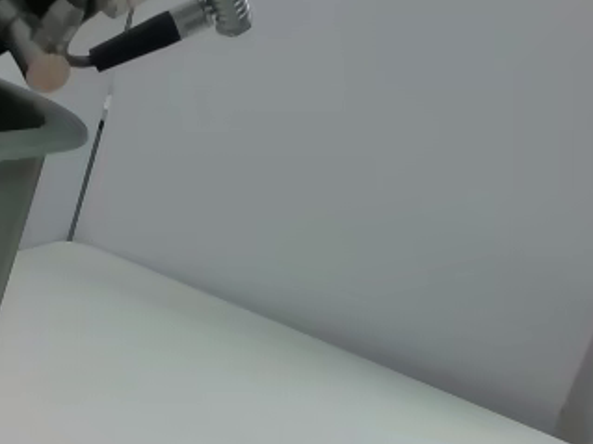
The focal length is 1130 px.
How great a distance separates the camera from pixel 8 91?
0.268 m

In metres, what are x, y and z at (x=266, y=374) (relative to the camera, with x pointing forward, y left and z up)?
(0.701, 0.018, -0.095)

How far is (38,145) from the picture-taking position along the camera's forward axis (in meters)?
0.221

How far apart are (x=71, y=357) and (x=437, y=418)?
241mm

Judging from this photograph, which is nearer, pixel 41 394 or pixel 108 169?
pixel 41 394

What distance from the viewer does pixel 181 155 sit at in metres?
0.827

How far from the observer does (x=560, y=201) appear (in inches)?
30.76

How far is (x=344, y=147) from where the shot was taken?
0.804m

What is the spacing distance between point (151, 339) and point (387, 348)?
0.197 meters

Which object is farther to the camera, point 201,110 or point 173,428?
point 201,110

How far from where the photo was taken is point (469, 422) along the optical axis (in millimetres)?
738

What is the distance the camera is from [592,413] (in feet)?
2.625

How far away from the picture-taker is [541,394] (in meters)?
0.801

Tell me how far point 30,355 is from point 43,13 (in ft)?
1.248

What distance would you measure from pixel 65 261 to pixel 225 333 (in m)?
0.131

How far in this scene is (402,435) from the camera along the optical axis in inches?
26.61

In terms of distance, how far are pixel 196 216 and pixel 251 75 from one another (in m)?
0.110

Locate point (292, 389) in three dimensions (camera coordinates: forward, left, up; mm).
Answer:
(690, 2, -103)

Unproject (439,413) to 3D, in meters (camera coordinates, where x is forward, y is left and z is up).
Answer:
(0.736, -0.093, -0.125)

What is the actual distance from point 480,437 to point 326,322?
6.13 inches
